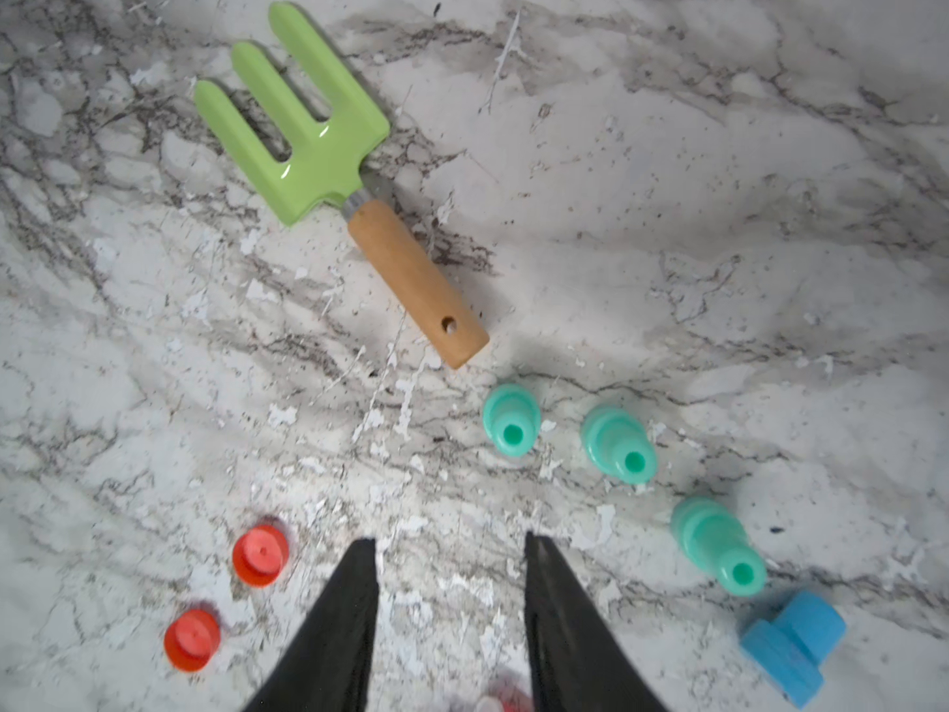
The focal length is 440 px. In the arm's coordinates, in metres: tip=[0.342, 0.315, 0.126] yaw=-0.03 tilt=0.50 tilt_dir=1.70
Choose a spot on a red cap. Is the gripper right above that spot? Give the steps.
Red cap: at (259, 555)
Spot straight below the gripper: (462, 437)
Error right in the picture ≈ -0.103 m
Error up in the picture ≈ -0.059 m
Picture right, in the arm's axes = (cos(yaw), sin(yaw)) = (cos(-0.03), sin(-0.03)) = (1.000, -0.030)
Picture up, in the arm's axes = (-sin(yaw), cos(yaw)) = (0.030, 1.000)
Move = error right · picture right + error up · picture up = -0.103 · (1.000, -0.030) + (-0.059) · (0.030, 1.000) = (-0.105, -0.056) m
Target = tip + move = (0.342, 0.315) + (-0.105, -0.056) = (0.237, 0.259) m
Length of the move = √((-0.105)² + (-0.056)²) = 0.119 m
Lined up (within 0.02 m)? 0.119 ≥ 0.02, so no
